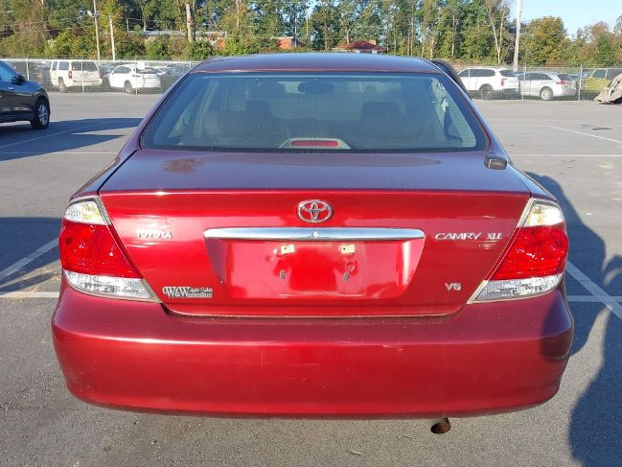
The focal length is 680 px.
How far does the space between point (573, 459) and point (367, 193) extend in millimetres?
1491

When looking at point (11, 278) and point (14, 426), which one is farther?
point (11, 278)

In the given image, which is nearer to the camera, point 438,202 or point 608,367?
point 438,202

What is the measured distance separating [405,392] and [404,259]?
46cm

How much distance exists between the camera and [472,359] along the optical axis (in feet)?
7.73

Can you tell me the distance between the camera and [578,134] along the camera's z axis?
16716mm

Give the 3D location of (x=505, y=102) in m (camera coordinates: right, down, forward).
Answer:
(9.84, -6.64, 34.31)

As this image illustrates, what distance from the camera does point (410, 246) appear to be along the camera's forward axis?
2385mm

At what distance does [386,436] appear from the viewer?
9.97 ft

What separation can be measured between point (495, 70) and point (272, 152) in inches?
1389

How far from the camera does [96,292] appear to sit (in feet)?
8.28

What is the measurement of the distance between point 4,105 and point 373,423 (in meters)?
13.7

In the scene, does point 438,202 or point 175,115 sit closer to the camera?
point 438,202

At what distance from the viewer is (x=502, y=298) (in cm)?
245

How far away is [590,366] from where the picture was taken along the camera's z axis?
368 centimetres

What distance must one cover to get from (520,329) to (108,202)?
1542mm

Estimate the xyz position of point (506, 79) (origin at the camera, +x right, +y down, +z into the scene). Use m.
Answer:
(10.29, -8.12, 35.70)

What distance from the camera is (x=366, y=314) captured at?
2423 millimetres

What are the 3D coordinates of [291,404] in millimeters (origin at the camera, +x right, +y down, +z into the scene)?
(-67, 598, 2395)

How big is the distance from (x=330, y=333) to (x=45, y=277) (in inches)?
139

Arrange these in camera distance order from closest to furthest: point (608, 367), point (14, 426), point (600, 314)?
point (14, 426) < point (608, 367) < point (600, 314)

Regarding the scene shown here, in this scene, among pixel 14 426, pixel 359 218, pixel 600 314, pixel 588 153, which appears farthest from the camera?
pixel 588 153

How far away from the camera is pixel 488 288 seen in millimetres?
2448
